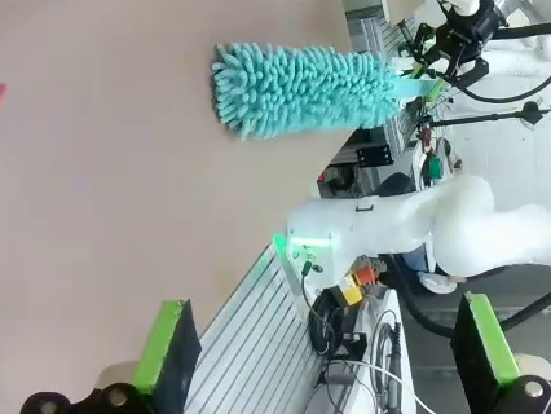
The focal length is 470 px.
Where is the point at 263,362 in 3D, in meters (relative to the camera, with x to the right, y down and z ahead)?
(-0.026, 0.284, 0.826)

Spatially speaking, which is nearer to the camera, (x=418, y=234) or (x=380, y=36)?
(x=418, y=234)

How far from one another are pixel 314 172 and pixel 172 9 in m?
0.361

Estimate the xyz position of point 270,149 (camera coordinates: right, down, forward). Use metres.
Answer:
(-0.006, -0.074, 0.601)

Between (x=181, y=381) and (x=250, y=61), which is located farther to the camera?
(x=250, y=61)

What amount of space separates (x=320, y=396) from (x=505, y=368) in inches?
37.56

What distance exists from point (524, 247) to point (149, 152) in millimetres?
634

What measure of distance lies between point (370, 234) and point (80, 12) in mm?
664

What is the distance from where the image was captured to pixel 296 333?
94.9 cm

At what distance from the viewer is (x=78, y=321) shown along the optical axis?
0.326 m

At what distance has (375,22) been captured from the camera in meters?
1.653

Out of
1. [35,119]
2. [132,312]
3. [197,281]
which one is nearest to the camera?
[35,119]

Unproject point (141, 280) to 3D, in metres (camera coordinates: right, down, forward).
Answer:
(-0.115, 0.063, 0.389)

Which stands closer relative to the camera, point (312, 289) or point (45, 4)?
point (45, 4)

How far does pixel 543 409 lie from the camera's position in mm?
85

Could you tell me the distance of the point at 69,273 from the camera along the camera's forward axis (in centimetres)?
32.3

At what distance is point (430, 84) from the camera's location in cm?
68.1

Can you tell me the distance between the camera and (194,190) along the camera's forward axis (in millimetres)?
459

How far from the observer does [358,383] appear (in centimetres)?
97.1

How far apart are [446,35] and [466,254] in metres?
0.360

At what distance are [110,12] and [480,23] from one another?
53.7 centimetres

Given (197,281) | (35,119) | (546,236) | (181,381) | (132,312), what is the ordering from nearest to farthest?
(181,381), (35,119), (132,312), (197,281), (546,236)

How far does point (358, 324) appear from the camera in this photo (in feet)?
3.692
